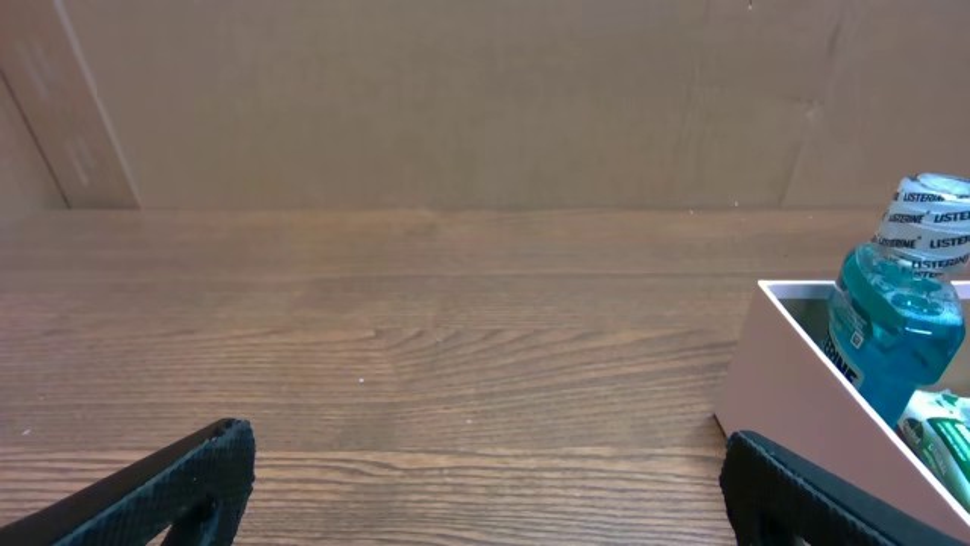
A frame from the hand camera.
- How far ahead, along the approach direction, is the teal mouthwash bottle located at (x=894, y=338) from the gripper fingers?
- Roughly 97 mm ahead of the tips.
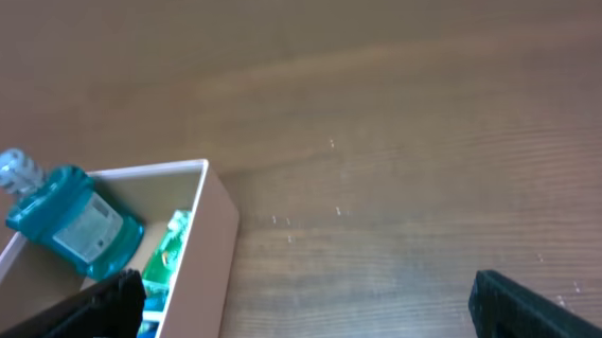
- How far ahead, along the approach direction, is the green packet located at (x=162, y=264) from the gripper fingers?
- Roughly 212 mm ahead of the tips.
